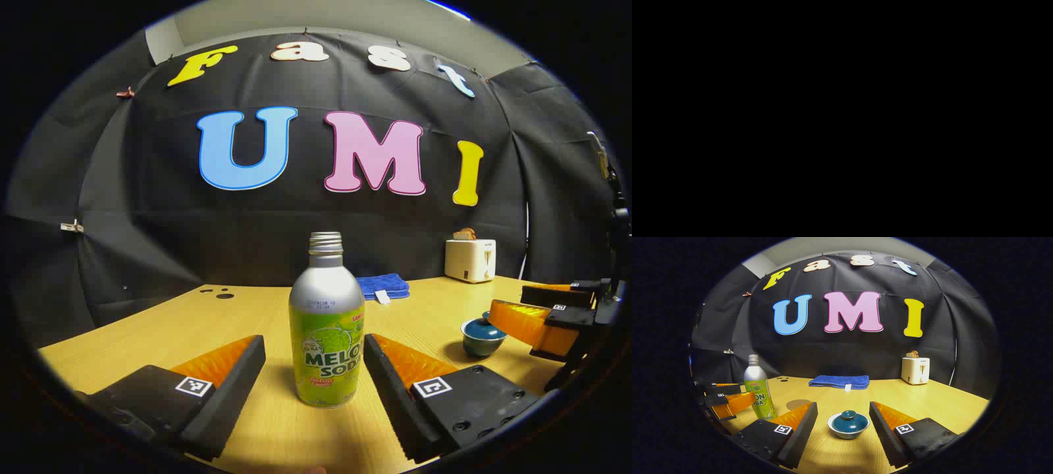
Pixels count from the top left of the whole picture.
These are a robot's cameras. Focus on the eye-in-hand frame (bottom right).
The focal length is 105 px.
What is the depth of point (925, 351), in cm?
61.4
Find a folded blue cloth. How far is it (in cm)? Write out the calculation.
Position in the image: (839, 382)
Edge pixels: (808, 383), (869, 383)
Apparent span = 869 - 808 = 61 px
Real span ≈ 36.6 cm
Distance from the camera = focal length × real span / apparent span = 105 × 36.6 / 61 = 63.0 cm
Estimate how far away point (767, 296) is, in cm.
60.9
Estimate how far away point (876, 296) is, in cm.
56.5
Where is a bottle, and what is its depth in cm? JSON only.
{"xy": [758, 390], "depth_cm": 17.4}
